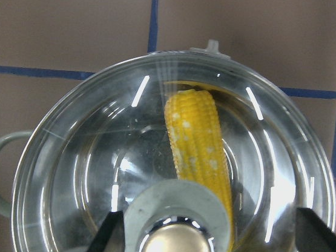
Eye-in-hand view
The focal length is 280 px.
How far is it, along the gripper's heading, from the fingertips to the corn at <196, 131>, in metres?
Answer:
0.088 metres from the fingertips.
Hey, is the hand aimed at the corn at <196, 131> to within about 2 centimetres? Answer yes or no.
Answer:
No.
